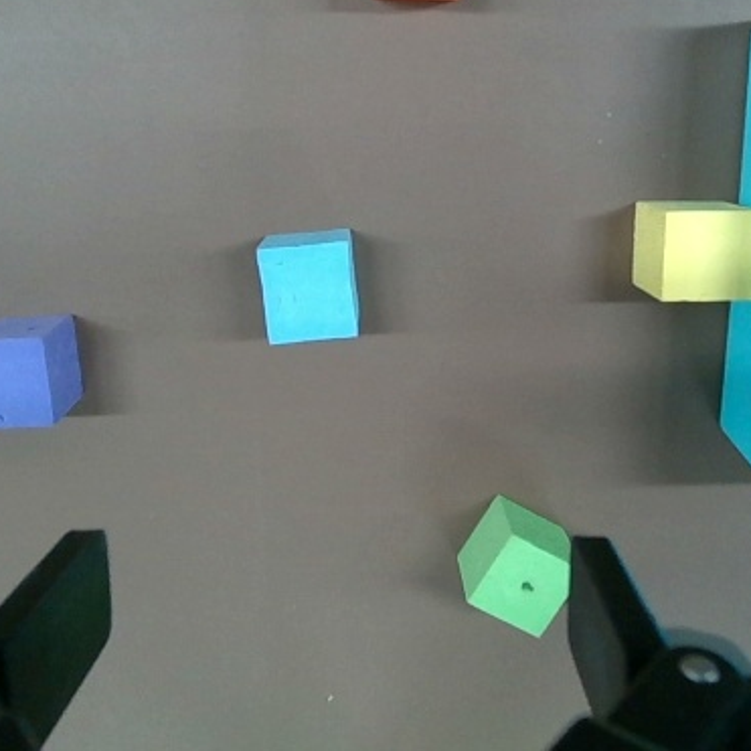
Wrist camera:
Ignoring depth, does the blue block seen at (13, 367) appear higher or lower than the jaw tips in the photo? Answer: Higher.
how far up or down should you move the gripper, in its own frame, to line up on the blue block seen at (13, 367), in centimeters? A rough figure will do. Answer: 4 centimeters down.
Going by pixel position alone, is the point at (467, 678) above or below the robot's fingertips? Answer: Below.
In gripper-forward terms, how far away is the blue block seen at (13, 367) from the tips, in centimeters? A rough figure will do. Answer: Around 33 centimeters.
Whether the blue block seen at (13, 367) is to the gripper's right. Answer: No.
